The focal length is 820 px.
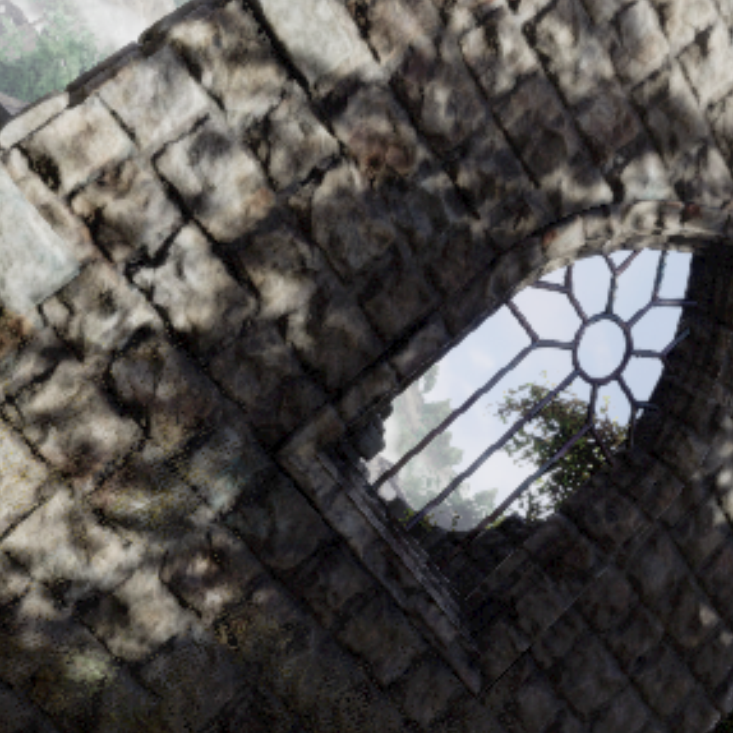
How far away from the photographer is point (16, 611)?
13.4 ft

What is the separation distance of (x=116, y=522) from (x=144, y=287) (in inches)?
45.9

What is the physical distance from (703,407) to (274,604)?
303 cm

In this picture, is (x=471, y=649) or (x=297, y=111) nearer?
(x=297, y=111)

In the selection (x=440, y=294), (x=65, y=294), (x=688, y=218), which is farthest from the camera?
(x=688, y=218)

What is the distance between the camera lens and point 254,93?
395 cm

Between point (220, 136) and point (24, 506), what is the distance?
1.98 metres

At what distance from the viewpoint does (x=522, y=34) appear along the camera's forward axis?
4373 millimetres

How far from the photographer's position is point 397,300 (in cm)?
443

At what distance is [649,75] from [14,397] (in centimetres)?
390

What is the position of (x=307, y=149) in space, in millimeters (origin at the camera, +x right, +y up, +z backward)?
(-286, 1104, -4093)

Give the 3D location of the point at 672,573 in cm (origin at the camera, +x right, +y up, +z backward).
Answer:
(212, -141, -558)

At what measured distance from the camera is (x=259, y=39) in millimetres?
3902

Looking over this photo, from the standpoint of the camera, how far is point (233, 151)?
3.97 metres

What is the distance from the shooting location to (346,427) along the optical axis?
4.45 m

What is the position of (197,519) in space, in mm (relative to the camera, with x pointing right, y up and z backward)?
(-847, -769, -4283)

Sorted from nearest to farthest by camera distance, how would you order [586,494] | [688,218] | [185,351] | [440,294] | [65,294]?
1. [65,294]
2. [185,351]
3. [440,294]
4. [688,218]
5. [586,494]

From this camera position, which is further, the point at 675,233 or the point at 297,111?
the point at 675,233

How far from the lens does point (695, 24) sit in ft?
15.6

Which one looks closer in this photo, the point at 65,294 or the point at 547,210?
the point at 65,294

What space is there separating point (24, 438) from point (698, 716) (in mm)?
5012

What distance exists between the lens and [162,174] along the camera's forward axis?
3880mm

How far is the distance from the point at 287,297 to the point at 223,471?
95cm
